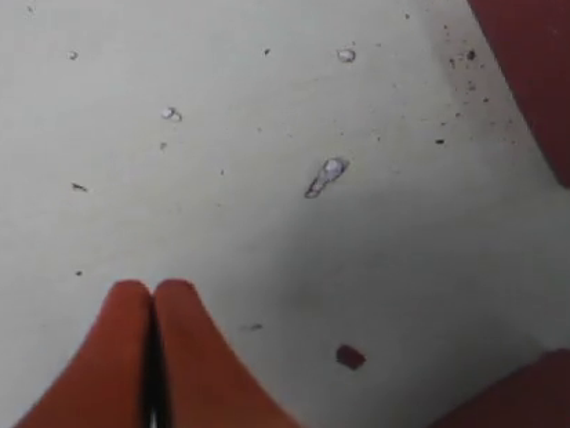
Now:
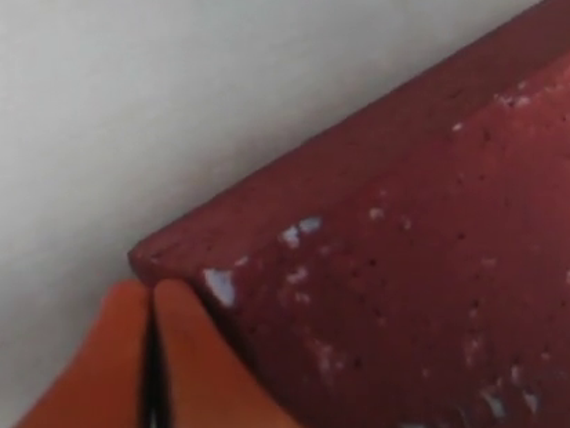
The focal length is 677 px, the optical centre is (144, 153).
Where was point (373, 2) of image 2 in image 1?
out of view
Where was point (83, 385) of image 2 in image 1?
on the gripper
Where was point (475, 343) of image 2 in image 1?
out of view
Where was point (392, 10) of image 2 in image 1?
out of view
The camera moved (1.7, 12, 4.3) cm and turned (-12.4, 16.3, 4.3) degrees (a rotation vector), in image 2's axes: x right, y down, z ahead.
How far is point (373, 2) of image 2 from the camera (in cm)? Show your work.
In image 1: out of view, so can't triangulate
Depth by eye ~ 18.0 cm
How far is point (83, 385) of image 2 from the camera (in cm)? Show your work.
In image 1: it moves with the camera, so can't triangulate
Depth by eye ~ 8.2 cm
